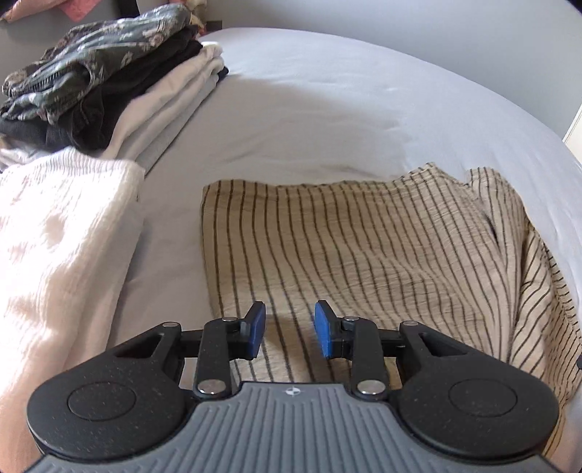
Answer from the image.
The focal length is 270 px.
1. What's the camera depth reading for the bed at column 327, row 109?
Around 15.6 inches
2. What's the distance from my viewpoint to the striped cloth at column 364, row 247?
Around 9.3 inches
3. Looking at this photo, what's the depth of pixel column 407, row 59?
Around 28.0 inches
4. Calculate the distance from pixel column 407, row 59 to the striped cloth at column 364, row 247.
Around 34.0 inches
5. What's the depth to pixel column 389, row 255?
Around 9.2 inches
